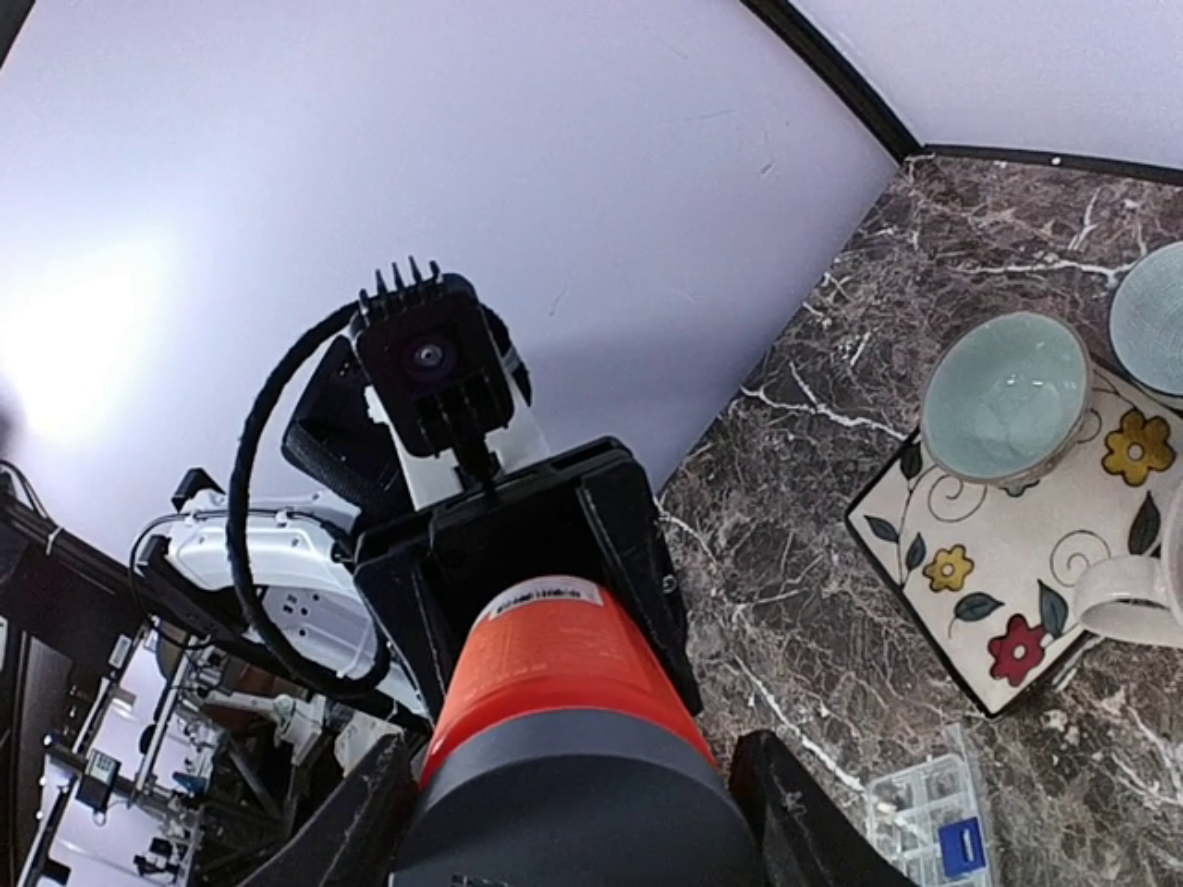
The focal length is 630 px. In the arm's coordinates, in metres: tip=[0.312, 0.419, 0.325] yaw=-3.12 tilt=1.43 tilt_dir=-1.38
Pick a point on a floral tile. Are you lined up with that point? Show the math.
Floral tile: pixel (984, 562)
Spot straight below the gripper: (576, 765)
Gap right in the image ≈ 0.030 m
Gap up in the image ≈ 0.179 m
Image right, in the arm's axes = (cos(yaw), sin(yaw)) = (cos(-3.12), sin(-3.12)) = (-1.000, -0.022)
Image up, in the arm's axes = (-sin(yaw), cos(yaw)) = (0.022, -1.000)
Move = gap right × image right + gap up × image up = 0.030 × (-1.000, -0.022) + 0.179 × (0.022, -1.000) = (-0.026, -0.180) m
New position = tip + move = (0.312, 0.419) + (-0.026, -0.180) = (0.286, 0.239) m
Length of the move = √((-0.026)² + (-0.180)²) = 0.182 m
Lined up (within 0.02 m)? 0.182 ≥ 0.02, so no
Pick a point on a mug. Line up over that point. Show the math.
Mug: pixel (1111, 586)
Spot straight below the gripper: (576, 765)
Gap right in the image ≈ 0.086 m
Gap up in the image ≈ 0.064 m
Image right, in the arm's axes = (cos(yaw), sin(yaw)) = (cos(-3.12), sin(-3.12)) = (-1.000, -0.022)
Image up, in the arm's axes = (-sin(yaw), cos(yaw)) = (0.022, -1.000)
Move = gap right × image right + gap up × image up = 0.086 × (-1.000, -0.022) + 0.064 × (0.022, -1.000) = (-0.085, -0.066) m
New position = tip + move = (0.312, 0.419) + (-0.085, -0.066) = (0.227, 0.353) m
Length of the move = √((-0.085)² + (-0.066)²) = 0.108 m
Lined up to begin with (within 0.02 m)? 0.108 ≥ 0.02, so no
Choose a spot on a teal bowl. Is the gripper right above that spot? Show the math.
Teal bowl: pixel (1004, 411)
Spot straight below the gripper: (576, 765)
Gap right in the image ≈ 0.098 m
Gap up in the image ≈ 0.243 m
Image right, in the arm's axes = (cos(yaw), sin(yaw)) = (cos(-3.12), sin(-3.12)) = (-1.000, -0.022)
Image up, in the arm's axes = (-sin(yaw), cos(yaw)) = (0.022, -1.000)
Move = gap right × image right + gap up × image up = 0.098 × (-1.000, -0.022) + 0.243 × (0.022, -1.000) = (-0.093, -0.245) m
New position = tip + move = (0.312, 0.419) + (-0.093, -0.245) = (0.219, 0.174) m
Length of the move = √((-0.093)² + (-0.245)²) = 0.262 m
Lined up (within 0.02 m)? 0.262 ≥ 0.02, so no
